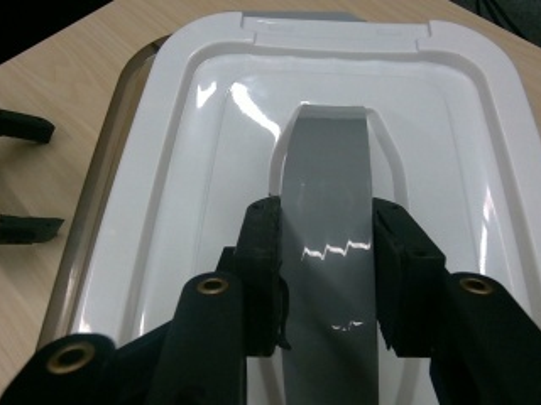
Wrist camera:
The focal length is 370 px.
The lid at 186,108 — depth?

21.1 cm

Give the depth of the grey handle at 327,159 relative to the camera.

11.4 cm

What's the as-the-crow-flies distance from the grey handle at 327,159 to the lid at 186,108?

12.4 cm

